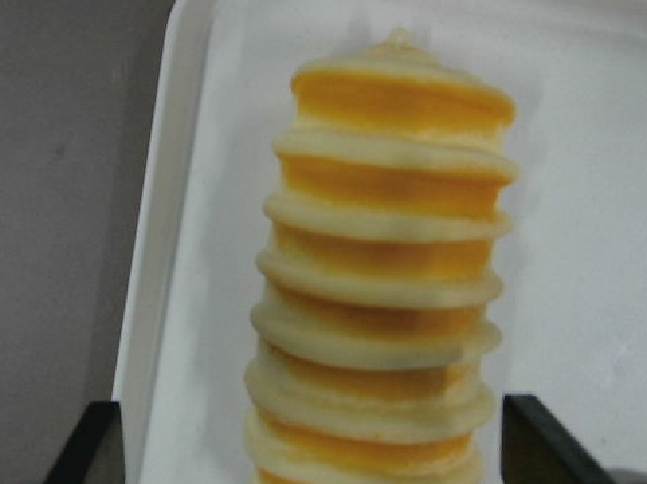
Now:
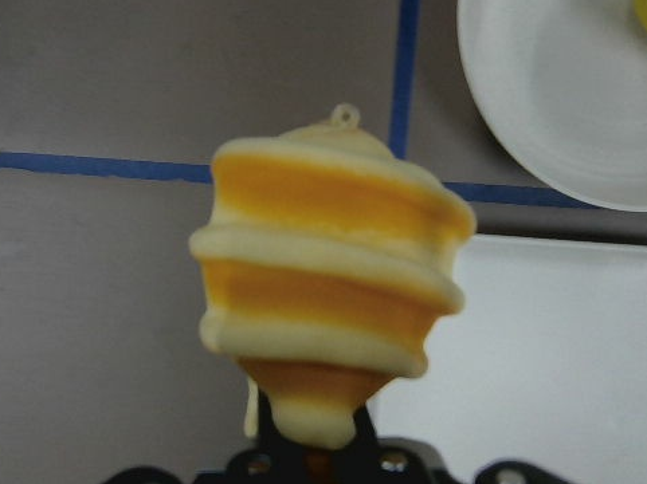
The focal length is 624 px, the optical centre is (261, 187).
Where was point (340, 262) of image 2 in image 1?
moved
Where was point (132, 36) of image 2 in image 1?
out of view
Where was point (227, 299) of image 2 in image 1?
moved
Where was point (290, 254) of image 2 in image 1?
moved
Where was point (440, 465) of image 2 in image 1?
on the gripper
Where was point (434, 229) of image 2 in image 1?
moved
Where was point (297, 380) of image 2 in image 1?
moved
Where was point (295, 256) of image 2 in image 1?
moved
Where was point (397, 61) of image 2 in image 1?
out of view
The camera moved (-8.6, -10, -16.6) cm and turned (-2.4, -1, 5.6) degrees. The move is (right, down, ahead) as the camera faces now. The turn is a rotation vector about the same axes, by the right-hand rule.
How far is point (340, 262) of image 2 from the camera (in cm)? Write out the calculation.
Match in image 1: it moved, so can't triangulate
Estimated depth ≈ 11.7 cm
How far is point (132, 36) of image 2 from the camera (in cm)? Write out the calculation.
Match in image 1: out of view, so can't triangulate
Estimated depth ≈ 32.1 cm
